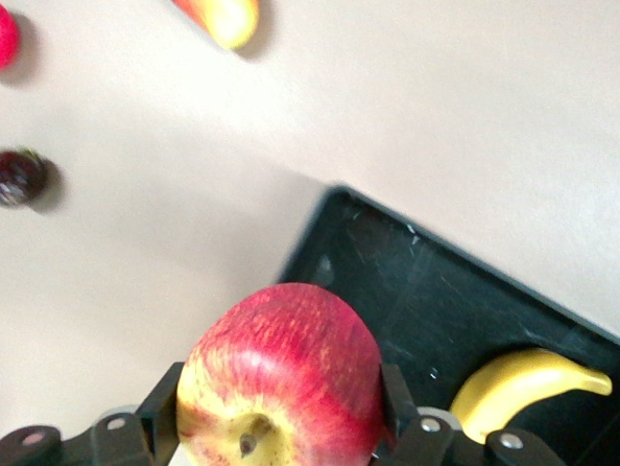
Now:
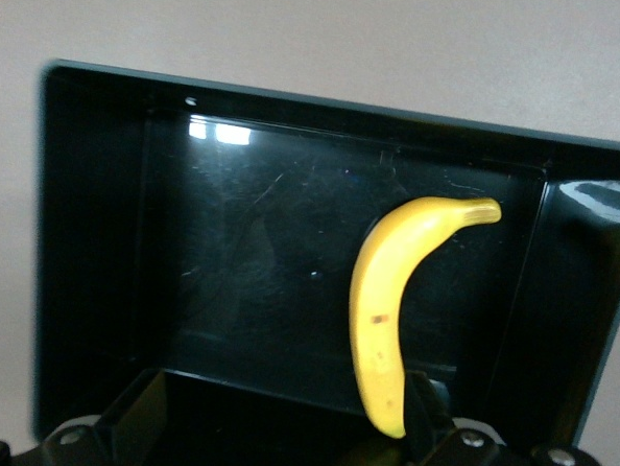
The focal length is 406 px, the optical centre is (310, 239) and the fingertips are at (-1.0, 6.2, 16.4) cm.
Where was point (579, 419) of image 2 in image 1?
out of view
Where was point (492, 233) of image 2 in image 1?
[593, 398]
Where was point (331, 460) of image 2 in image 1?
out of view
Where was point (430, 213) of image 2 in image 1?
[555, 370]
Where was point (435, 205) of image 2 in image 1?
[560, 364]
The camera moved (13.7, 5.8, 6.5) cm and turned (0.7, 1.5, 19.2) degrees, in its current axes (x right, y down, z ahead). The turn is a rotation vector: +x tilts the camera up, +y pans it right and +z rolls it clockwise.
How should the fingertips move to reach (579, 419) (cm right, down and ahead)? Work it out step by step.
Same point in image 1: out of view, so can't triangulate
Depth by eye ≈ 21.9 cm
Right of the camera ≈ 14.7 cm
Down from the camera ≈ 9.8 cm
Offset = (right, down, depth) − fingertips = (14.7, 9.8, 21.9) − (-1.0, 6.2, 16.4) = (15.7, 3.6, 5.5) cm
Is that point where the fingertips would close? no
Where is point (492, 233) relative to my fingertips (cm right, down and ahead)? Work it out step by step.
Same point in image 1: (593, 398)
Lens distortion: small
Without the rotation = (593, 398) rotated by (-0.7, -1.5, -19.2) degrees = (615, 302)
Shift in x = 615 − 492 = 123 px
Pixels from centre = 615 − 310 = 305 px
Depth = (focal length × move right − pixels from centre × move ahead) ÷ shift = (406 × 13.7 − 305 × 6.5) ÷ 123 = (5562.2 − 1982.5) ÷ 123 = 3579.7 ÷ 123 = 29.1 cm
Right of the camera = (x − centre x) × depth ÷ focal length = (492 − 310) × 29.1 ÷ 406 = 13.0 cm
Down from the camera = (y − centre y) × depth ÷ focal length = (233 − 239) × 29.1 ÷ 406 = -0.4 cm
Offset = (right, down, depth) − fingertips = (13.0, -0.4, 29.1) − (-1.0, 6.2, 16.4) = (14.0, -6.6, 12.7) cm
Is that point where the fingertips would close? no
